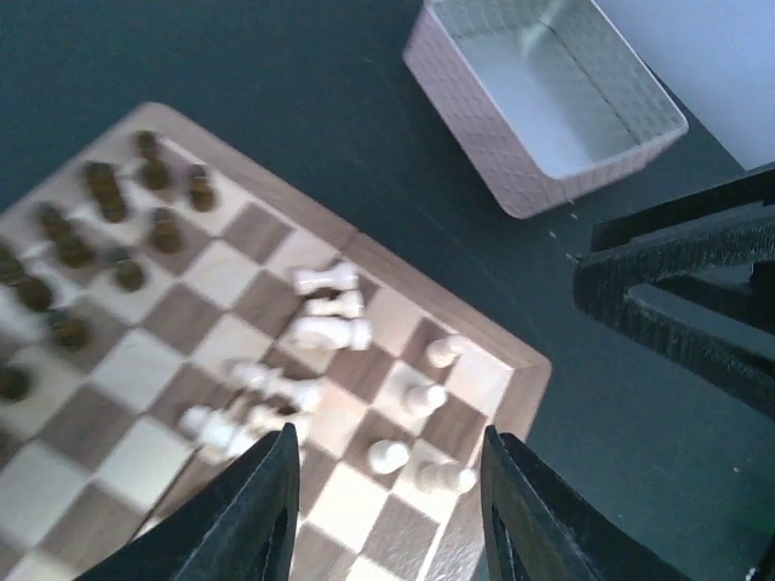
### which way to nudge the arm for the square wooden chessboard @ (85, 489), left or right
[a] right
[b] left
[b]

### Left or right of the claw is the dark brown chessmen @ (68, 329)?
[a] right
[b] left
[b]

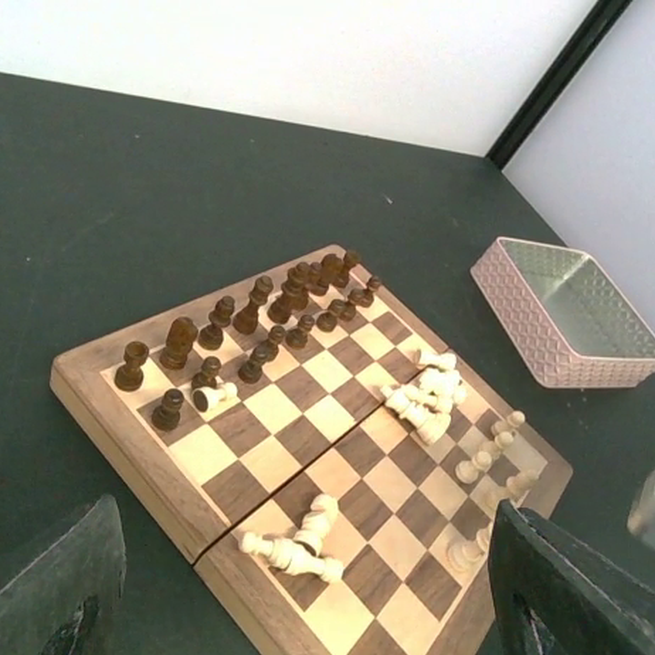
### which way to nudge the arm for the small cream pawn @ (447, 360), left or right
[a] left
[b] right
[b]

### Left or right of the claw is the dark brown chessmen @ (128, 376)?
[a] left
[b] right
[a]

